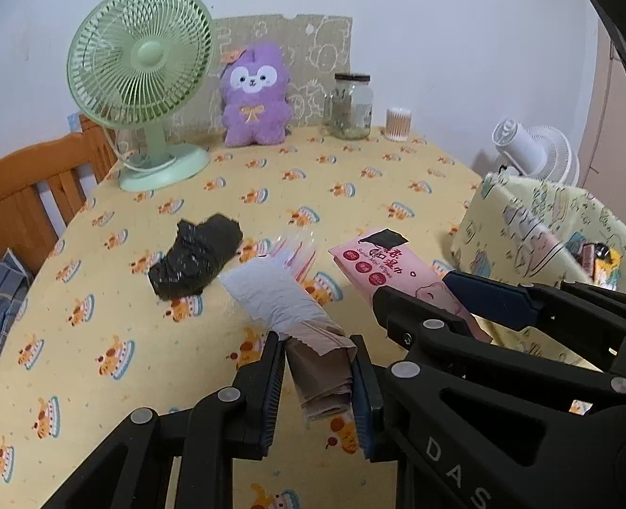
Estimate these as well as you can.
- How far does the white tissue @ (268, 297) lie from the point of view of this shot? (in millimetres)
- About 124 mm from the camera.
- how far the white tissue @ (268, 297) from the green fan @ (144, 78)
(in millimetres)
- ~342 mm
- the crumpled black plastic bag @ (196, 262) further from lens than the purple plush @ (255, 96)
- nope
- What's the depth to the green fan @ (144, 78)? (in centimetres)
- Estimated at 26.9 cm.
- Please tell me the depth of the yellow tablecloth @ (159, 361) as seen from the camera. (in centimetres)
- 18.2 cm.
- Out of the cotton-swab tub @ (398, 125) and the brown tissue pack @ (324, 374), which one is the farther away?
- That would be the cotton-swab tub.
